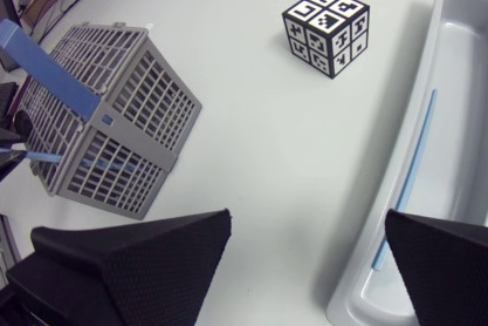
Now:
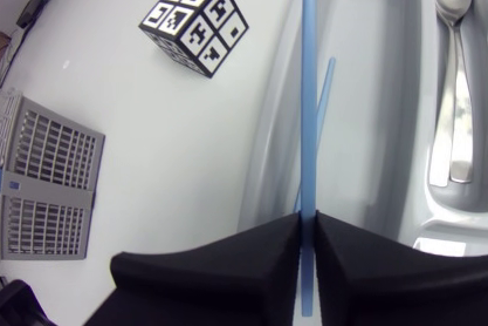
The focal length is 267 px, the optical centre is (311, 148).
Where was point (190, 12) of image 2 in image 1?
[341, 19]
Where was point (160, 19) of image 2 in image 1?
[309, 15]
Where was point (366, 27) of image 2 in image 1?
[458, 72]
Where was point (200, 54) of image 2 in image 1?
[336, 56]
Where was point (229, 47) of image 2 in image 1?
[352, 58]
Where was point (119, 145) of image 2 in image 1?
[219, 118]
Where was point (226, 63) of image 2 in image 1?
[345, 72]
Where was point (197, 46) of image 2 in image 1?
[337, 49]
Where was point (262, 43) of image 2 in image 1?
[379, 63]
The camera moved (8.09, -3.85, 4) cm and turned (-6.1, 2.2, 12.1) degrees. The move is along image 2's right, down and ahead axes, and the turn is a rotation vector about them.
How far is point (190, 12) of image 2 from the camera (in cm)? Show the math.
In image 1: (341, 19)
Lens distortion: too large to triangulate
Depth by eye ~ 16.4 cm
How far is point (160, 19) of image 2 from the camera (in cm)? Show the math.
In image 1: (309, 15)
Lens distortion: too large to triangulate
Depth by eye ~ 16.9 cm
